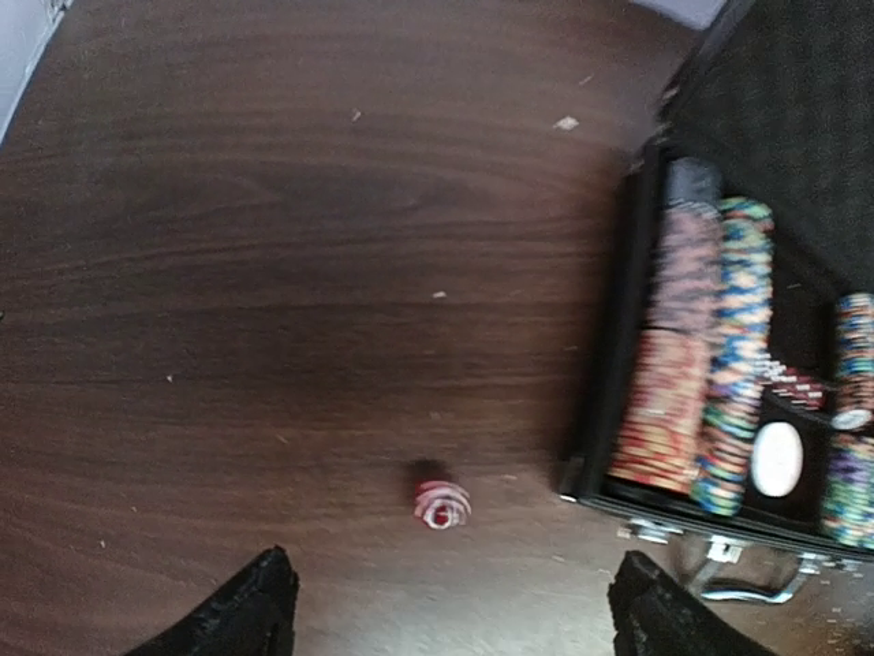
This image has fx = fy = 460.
In this wrist-cam shot, is the case at 769,101 right of the fingers?
A: Yes
B: No
A
how far ahead of the gripper tips is the case at 769,101 along its axis
A: 7.0 inches
B: 4.6 inches
A
In the tool frame, what's the up-or-down component of the offset to the case at 769,101 from the tool axis?
A: 5.2 inches down
B: 5.2 inches up
B
